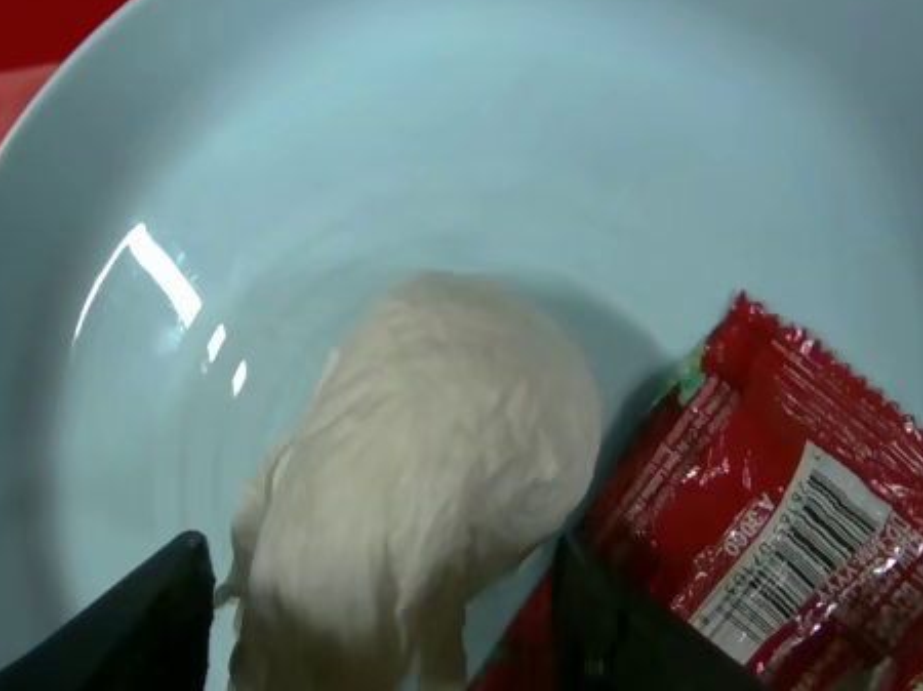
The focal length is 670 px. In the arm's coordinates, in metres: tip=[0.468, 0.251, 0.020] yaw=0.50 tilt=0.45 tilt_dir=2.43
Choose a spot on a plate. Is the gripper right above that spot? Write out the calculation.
Plate: pixel (636, 130)
Where the gripper would land: (379, 564)
Offset right in the picture ≈ 0.037 m
Offset up in the picture ≈ 0.064 m
Picture right, in the arm's axes = (cos(yaw), sin(yaw)) = (cos(0.50), sin(0.50)) = (0.878, 0.479)
Picture up, in the arm's axes = (-sin(yaw), cos(yaw)) = (-0.479, 0.878)
Move = offset right · picture right + offset up · picture up = 0.037 · (0.878, 0.479) + 0.064 · (-0.479, 0.878) = (0.002, 0.074) m
Goal = tip + move = (0.468, 0.251) + (0.002, 0.074) = (0.470, 0.325) m
Length of the move = √(0.002² + 0.074²) = 0.074 m
Lined up (within 0.02 m)? 0.074 ≥ 0.02, so no
